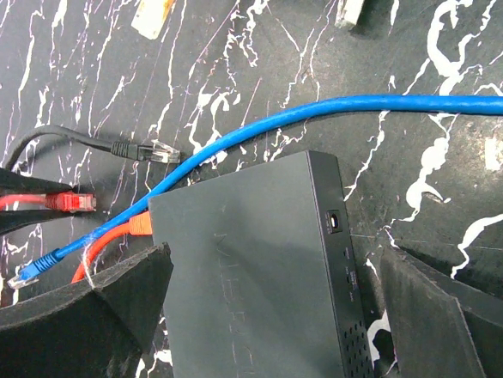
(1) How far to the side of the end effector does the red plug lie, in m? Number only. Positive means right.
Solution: -0.152
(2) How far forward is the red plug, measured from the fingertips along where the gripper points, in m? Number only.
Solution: 0.095
